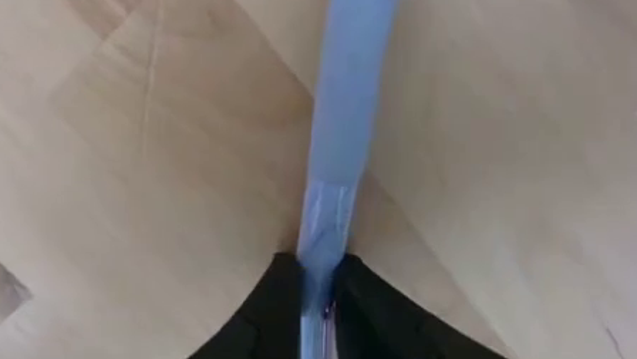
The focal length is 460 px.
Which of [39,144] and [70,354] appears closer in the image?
[39,144]

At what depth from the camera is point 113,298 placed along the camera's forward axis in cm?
11.6

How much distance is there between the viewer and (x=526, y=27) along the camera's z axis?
0.285ft

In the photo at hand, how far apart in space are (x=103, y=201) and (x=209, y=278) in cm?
3.2

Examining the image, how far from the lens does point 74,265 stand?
11.3 cm

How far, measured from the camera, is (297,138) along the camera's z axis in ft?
0.318

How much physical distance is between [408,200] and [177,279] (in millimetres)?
60

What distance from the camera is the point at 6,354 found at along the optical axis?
0.127 metres

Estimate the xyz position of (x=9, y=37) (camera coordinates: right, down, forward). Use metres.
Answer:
(-0.066, -0.030, 0.091)

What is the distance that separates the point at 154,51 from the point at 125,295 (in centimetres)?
6.4

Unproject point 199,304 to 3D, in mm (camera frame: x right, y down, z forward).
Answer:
(-31, 32, 115)

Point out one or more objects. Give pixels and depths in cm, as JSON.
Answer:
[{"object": "thin pale grey pen", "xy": [340, 150], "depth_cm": 9.2}]

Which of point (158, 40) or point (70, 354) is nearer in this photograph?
point (158, 40)

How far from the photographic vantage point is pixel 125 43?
9.1cm

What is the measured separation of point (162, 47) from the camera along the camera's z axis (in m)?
0.091

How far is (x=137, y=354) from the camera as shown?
0.123m

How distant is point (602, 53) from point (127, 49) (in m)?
0.090
